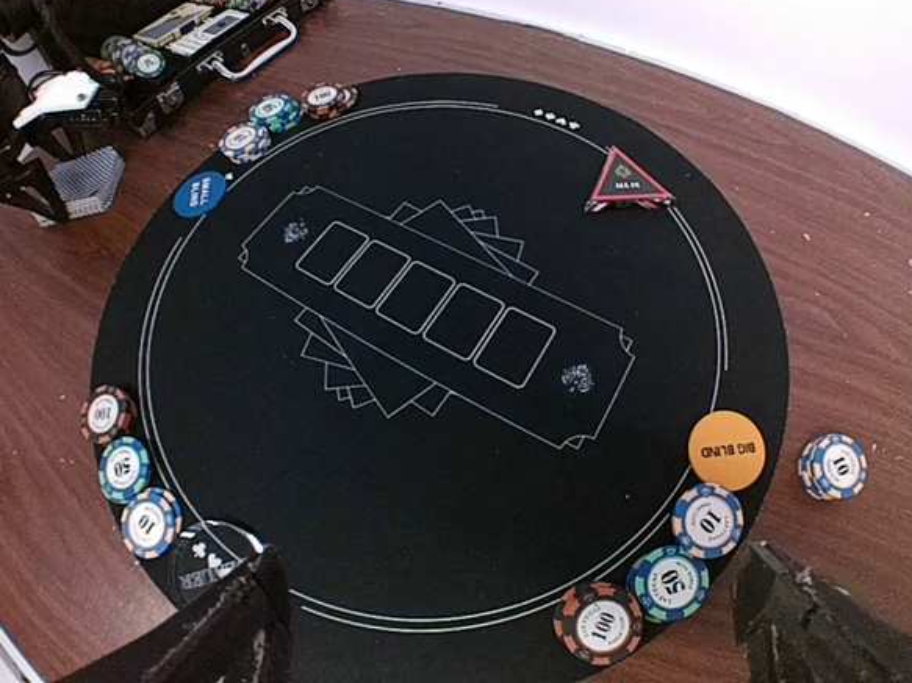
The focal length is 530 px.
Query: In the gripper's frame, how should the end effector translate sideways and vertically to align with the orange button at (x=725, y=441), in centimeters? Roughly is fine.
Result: right: 12 cm and down: 10 cm
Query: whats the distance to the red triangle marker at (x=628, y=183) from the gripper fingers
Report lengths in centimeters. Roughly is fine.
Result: 33 cm
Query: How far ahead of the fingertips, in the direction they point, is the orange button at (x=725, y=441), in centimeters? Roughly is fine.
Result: 16 cm
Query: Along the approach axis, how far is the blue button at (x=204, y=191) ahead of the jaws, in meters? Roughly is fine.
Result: 0.32 m
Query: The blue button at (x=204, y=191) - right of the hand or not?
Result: no
